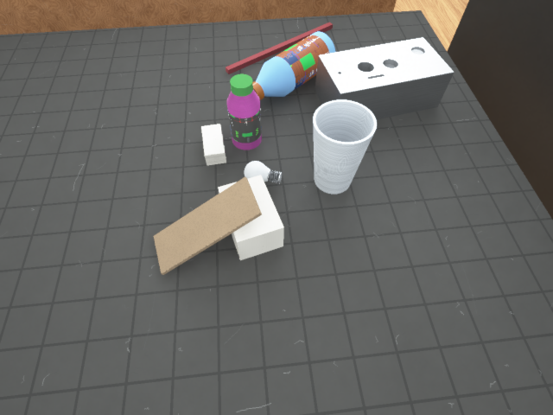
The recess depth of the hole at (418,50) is 0.2 inches.
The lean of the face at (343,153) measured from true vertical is 6 degrees.
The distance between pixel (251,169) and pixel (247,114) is 3.0 inches.
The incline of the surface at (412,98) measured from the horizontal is 90 degrees.
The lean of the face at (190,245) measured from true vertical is 63 degrees.
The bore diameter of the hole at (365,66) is 1.0 inches.
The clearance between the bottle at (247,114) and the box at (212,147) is 0.5 inches.
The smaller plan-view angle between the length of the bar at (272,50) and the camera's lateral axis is 37 degrees.
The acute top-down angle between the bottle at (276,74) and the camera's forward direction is 45 degrees.
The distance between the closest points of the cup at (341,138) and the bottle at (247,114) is 3.7 inches.
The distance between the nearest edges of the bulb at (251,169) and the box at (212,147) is 1.5 inches.
